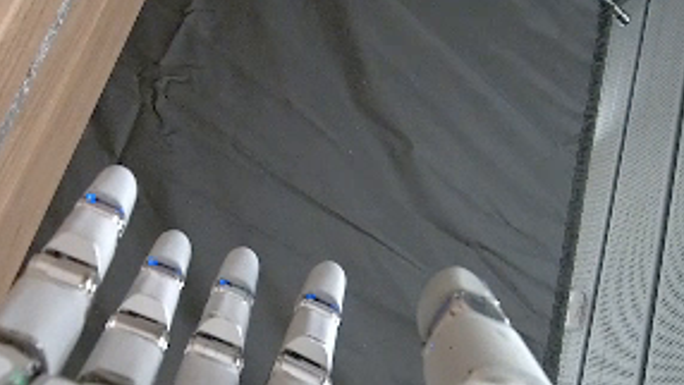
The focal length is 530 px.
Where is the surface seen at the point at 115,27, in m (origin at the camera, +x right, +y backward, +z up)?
(-0.268, -0.625, 0.178)

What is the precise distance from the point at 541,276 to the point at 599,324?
0.914 metres

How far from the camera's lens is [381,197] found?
0.841 metres

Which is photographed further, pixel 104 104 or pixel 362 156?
pixel 362 156

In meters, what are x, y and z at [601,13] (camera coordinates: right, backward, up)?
(0.487, -1.237, 0.307)

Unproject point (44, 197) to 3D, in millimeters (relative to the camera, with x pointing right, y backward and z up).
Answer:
(-331, -549, -2)

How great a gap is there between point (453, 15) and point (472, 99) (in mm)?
137

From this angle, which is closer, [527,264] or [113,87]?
[113,87]

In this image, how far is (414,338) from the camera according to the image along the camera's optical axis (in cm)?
81.0

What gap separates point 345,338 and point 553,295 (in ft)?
1.371

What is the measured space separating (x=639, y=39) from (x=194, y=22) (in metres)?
1.921

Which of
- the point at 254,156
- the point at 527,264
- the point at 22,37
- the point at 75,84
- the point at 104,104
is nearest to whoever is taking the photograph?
the point at 22,37

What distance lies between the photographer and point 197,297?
64.8cm

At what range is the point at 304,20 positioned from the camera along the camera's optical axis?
33.69 inches

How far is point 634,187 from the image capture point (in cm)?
191.3

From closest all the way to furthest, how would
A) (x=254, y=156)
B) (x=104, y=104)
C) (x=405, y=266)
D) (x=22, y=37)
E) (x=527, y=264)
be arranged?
(x=22, y=37), (x=104, y=104), (x=254, y=156), (x=405, y=266), (x=527, y=264)

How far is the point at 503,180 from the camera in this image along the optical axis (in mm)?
984

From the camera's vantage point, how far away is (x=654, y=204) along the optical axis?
1.838 meters

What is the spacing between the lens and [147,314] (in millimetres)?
128

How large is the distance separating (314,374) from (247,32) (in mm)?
729

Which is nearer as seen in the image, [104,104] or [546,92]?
[104,104]

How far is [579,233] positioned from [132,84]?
31.27 inches

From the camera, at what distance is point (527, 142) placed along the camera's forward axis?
1.035 metres
